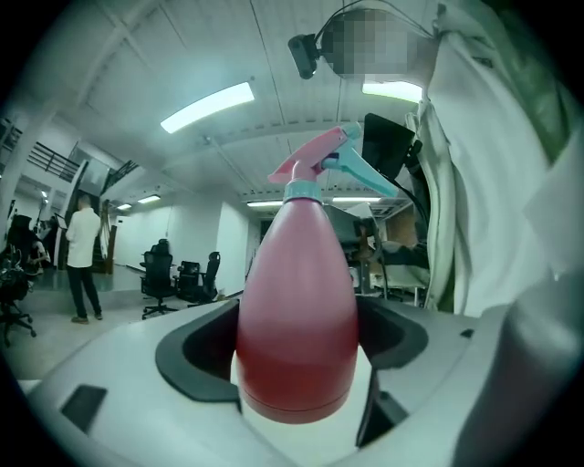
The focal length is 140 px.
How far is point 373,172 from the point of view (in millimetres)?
114

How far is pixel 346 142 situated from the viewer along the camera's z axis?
0.384 feet

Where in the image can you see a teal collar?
(303, 191)
